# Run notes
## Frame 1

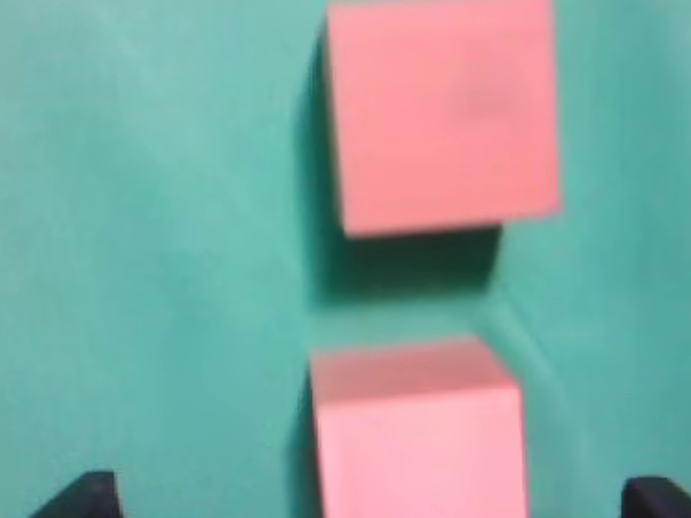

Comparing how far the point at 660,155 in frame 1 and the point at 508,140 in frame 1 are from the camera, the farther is the point at 660,155 in frame 1.
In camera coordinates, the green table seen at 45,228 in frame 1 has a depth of 6 inches.
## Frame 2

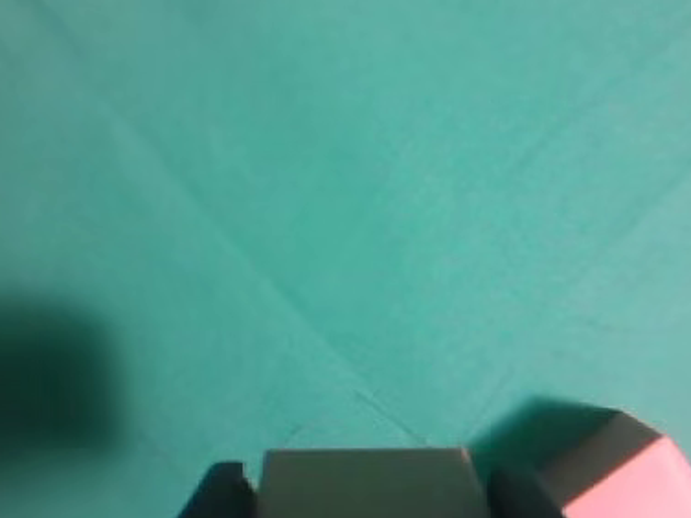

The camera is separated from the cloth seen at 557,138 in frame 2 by 9 inches.
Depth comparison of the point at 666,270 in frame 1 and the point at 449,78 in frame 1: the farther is the point at 666,270 in frame 1.
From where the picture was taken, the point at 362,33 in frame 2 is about 9 inches away.
